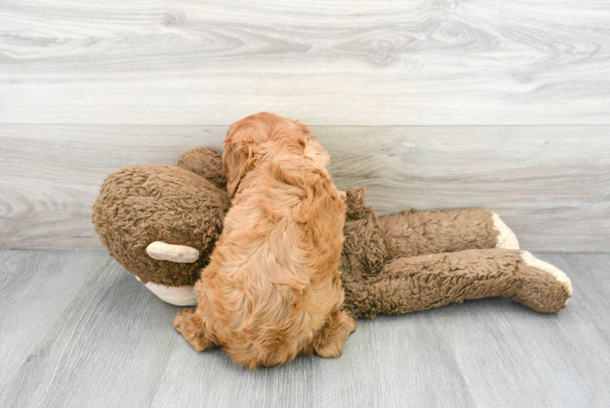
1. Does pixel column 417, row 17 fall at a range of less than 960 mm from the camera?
Yep.
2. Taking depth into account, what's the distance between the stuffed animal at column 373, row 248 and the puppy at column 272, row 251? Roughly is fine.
Approx. 167 mm.
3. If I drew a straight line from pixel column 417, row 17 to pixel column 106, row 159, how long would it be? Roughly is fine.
Approx. 439 mm.
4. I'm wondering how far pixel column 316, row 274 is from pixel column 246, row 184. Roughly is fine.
Approx. 120 mm.
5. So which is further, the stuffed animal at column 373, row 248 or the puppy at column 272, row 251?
The stuffed animal.
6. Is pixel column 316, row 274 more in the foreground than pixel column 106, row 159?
Yep.
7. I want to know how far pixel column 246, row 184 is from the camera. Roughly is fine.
Approx. 540 mm.
